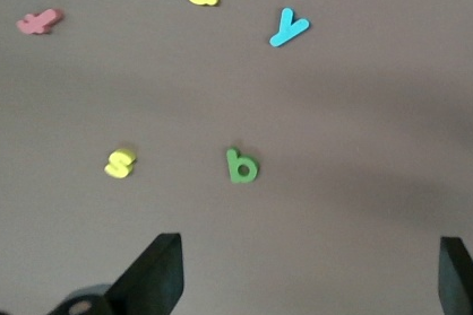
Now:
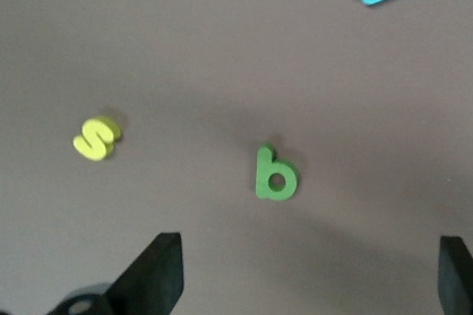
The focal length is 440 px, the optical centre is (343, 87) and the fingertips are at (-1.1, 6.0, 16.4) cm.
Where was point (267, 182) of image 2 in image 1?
[237, 171]
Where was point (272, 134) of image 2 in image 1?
[234, 140]
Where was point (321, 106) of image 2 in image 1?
[262, 116]
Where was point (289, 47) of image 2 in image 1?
[232, 82]
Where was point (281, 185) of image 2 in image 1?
[247, 172]
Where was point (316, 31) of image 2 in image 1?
[246, 68]
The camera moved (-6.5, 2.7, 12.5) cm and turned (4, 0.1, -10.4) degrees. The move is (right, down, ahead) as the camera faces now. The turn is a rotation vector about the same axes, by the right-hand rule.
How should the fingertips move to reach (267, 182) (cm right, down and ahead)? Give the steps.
Same point in image 1: (237, 171)
Lens distortion: small
Corrected for the turn = (237, 171) rotated by (-4, -0.1, 10.4) degrees = (218, 182)
Shift in x = 218 - 267 = -49 px
Pixels from centre = 218 - 343 = -125 px
Depth = (focal length × move right - pixels from centre × move ahead) / shift = (440 × (-6.5) - (-125) × 12.5) / (-49) = (-2860 - (-1562.5)) / (-49) = -1297.5 / (-49) = 26.5 cm
Right of the camera = (x - centre x) × depth / focal length = (267 - 343) × 26.5 / 440 = -4.6 cm
Down from the camera = (y - centre y) × depth / focal length = (182 - 87) × 26.5 / 440 = 5.7 cm
Offset = (right, down, depth) - fingertips = (-4.6, 5.7, 26.5) - (-1.1, 6.0, 16.4) = (-3.5, -0.3, 10.1) cm
Between the fingers? no
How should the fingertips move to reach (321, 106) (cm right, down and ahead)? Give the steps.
Same point in image 1: (262, 116)
Lens distortion: small
Corrected for the turn = (262, 116) rotated by (-4, -0.1, 10.4) degrees = (254, 132)
Shift in x = 254 - 321 = -67 px
Pixels from centre = 254 - 343 = -89 px
Depth = (focal length × move right - pixels from centre × move ahead) / shift = (440 × (-6.5) - (-89) × 12.5) / (-67) = (-2860 - (-1112.5)) / (-67) = -1747.5 / (-67) = 26.1 cm
Right of the camera = (x - centre x) × depth / focal length = (321 - 343) × 26.1 / 440 = -1.3 cm
Down from the camera = (y - centre y) × depth / focal length = (106 - 87) × 26.1 / 440 = 1.1 cm
Offset = (right, down, depth) - fingertips = (-1.3, 1.1, 26.1) - (-1.1, 6.0, 16.4) = (-0.2, -4.9, 9.7) cm
Between the fingers? no
